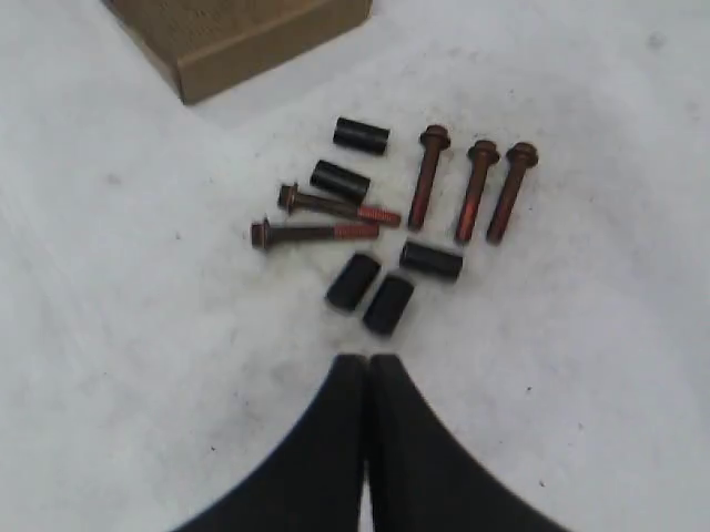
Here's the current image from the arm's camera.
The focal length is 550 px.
Based on this photo, what's the distance between the point at (669,159) and the point at (641,311)? Use a full sentence. In the real scene, the point at (669,159) and the point at (641,311) are separated by 0.131m, point to point.
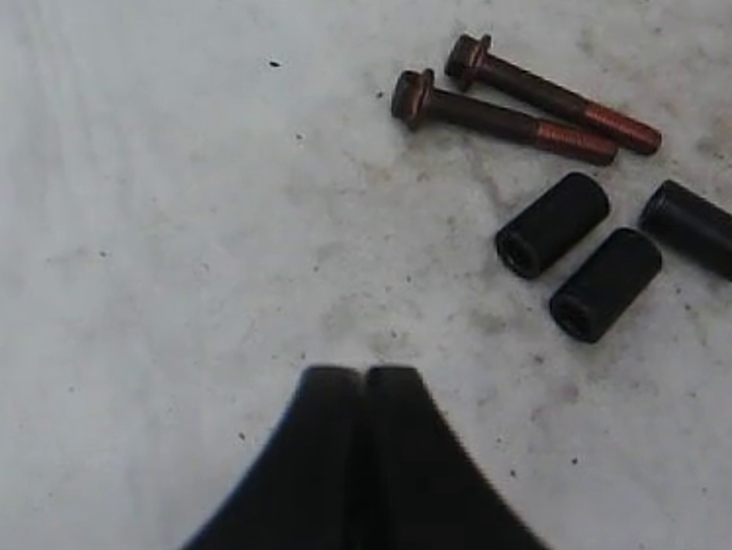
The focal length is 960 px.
Based on this photo, what's the distance between the point at (413,265) and the point at (228,6)? Use a full sentence. In the real scene, the point at (413,265) and the point at (228,6) are separated by 0.108m, point to point.
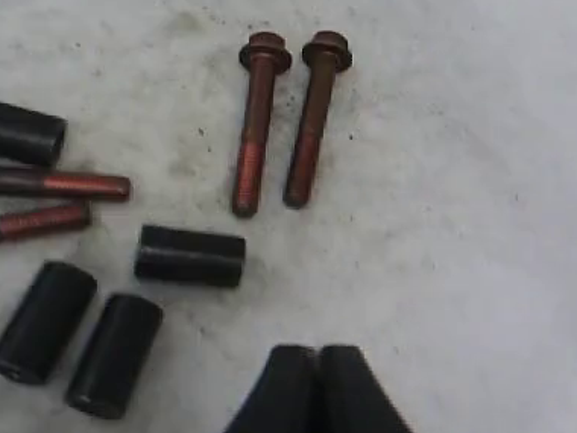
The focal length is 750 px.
Based on this photo, what's the distance between the point at (169,403) and the point at (230,183)? Use a full sentence. In the real scene, the point at (169,403) and the point at (230,183) are separated by 0.079m, point to point.
